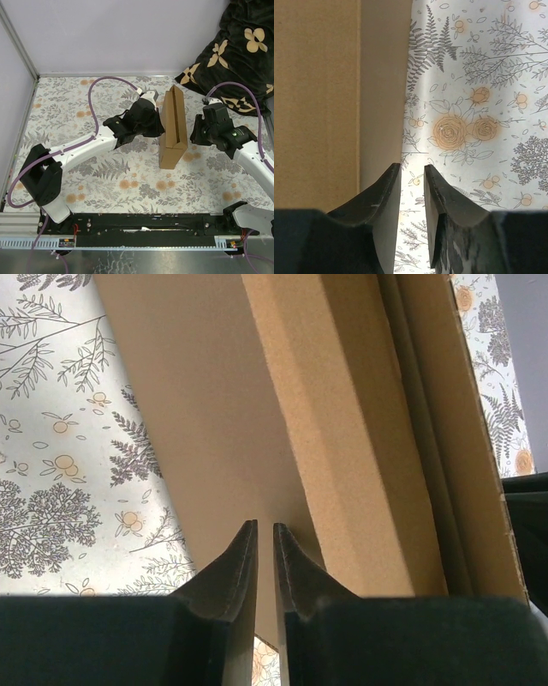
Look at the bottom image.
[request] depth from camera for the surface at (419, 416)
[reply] About 16.2 centimetres
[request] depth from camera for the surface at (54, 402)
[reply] About 25.2 centimetres
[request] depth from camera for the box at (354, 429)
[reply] About 14.4 centimetres
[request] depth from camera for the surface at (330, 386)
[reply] About 13.8 centimetres
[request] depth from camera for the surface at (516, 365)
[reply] About 50.8 centimetres
